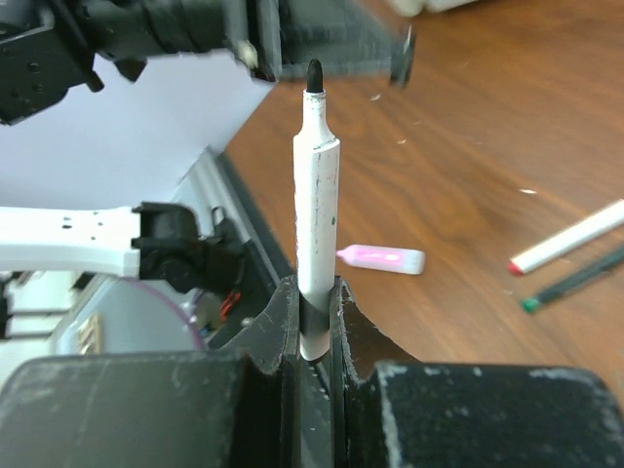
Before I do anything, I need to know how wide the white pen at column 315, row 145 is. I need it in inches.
about 0.5 in
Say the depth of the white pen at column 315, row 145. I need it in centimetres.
about 10.0 cm
